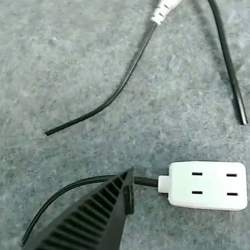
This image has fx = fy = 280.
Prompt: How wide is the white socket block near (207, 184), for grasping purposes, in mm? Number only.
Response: 30

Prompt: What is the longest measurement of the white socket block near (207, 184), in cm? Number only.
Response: 5.7

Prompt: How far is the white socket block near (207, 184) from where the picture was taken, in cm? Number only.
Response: 18.1

